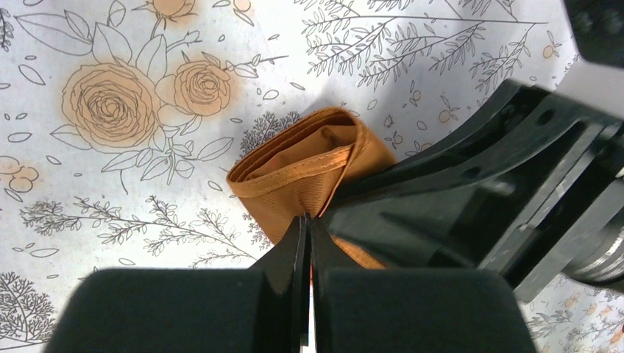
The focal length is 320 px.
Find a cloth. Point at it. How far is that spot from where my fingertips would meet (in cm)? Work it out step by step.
Where the fingertips would meet: pixel (308, 219), depth ≈ 14.9 cm
Cloth: pixel (328, 151), depth ≈ 15.5 cm
Forward = object depth − fingertip depth = 15.5 − 14.9 = 0.6 cm
Right of the fingertips ≈ 1.0 cm
Down from the fingertips ≈ -3.3 cm
Total distance = √(forward² + right² + down²) = √(0.6² + 1.0² + (-3.3)²) = 3.5 cm
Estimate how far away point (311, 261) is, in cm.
9.4
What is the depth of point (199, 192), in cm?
16.9
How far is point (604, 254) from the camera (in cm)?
13.7
